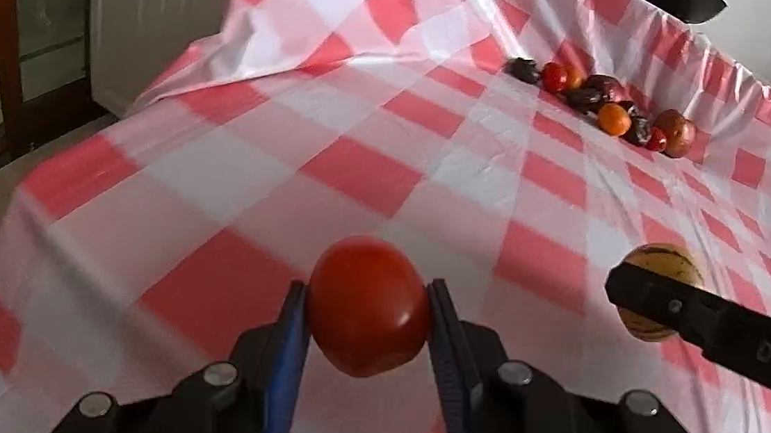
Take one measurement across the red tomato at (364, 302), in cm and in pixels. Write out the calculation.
Actual span: about 3.6 cm
Endpoints: (344, 239), (387, 370)
Apparent span = sqrt((387 - 344)^2 + (370 - 239)^2) = 138 px
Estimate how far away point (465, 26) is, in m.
0.455
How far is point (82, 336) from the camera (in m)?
0.131
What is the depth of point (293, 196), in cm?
21.4
